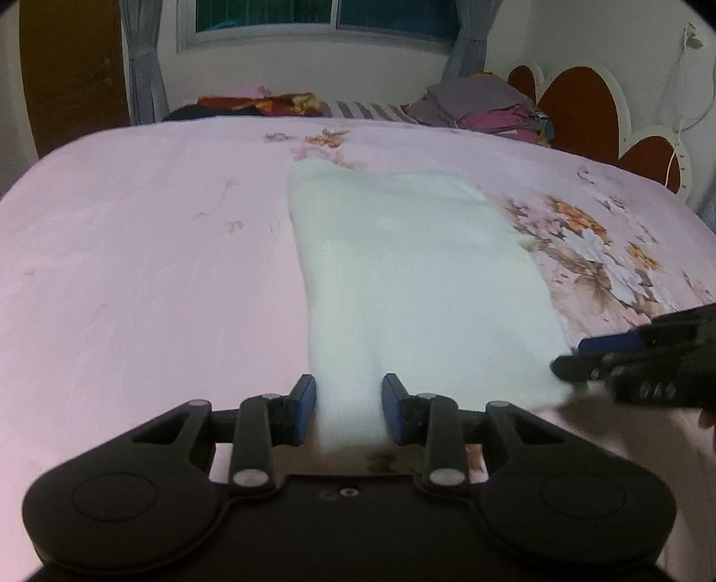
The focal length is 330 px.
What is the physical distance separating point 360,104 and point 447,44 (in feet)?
2.305

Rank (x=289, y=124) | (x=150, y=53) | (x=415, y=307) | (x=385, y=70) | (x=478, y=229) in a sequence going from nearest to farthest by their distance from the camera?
(x=415, y=307)
(x=478, y=229)
(x=289, y=124)
(x=150, y=53)
(x=385, y=70)

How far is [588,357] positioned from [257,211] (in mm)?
276

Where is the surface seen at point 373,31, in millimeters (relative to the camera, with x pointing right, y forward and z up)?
(116, 1415, 1556)

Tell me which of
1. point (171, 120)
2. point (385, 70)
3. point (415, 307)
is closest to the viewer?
point (415, 307)

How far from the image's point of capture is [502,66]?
5.036 ft

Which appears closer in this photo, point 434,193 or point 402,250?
point 402,250

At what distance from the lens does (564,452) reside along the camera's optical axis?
6.1 centimetres

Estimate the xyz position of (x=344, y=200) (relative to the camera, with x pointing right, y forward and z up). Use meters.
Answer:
(-0.007, 0.255, 0.083)

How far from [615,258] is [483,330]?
28.0 centimetres

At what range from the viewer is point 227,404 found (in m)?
0.158

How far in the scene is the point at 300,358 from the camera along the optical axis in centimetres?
18.2

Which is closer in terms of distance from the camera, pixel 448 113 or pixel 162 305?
pixel 162 305

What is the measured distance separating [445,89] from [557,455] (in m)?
1.907

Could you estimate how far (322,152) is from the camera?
0.385m

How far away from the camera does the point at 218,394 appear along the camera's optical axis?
16.2cm

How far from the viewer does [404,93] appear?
1.681 m

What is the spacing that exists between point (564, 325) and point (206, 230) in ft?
0.985

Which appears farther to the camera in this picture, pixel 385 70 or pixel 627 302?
pixel 385 70

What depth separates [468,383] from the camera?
16.8 cm

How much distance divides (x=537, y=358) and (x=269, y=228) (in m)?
0.223

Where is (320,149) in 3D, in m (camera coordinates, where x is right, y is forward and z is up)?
(-0.041, 0.390, 0.197)

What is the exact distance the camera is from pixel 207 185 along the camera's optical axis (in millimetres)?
306
